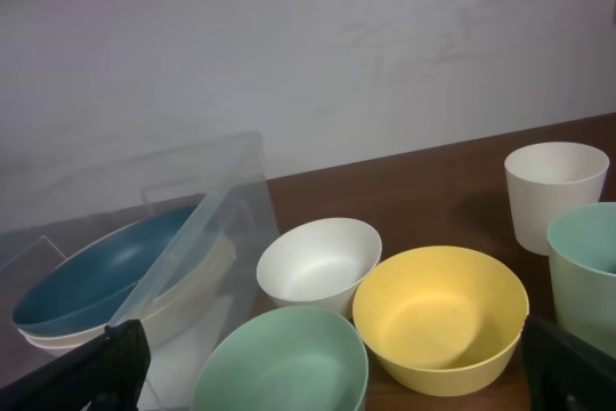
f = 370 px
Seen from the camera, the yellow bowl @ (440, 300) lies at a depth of 31.7 cm.
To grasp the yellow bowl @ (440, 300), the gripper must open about 11.7 cm.
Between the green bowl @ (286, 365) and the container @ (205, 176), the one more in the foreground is the green bowl.
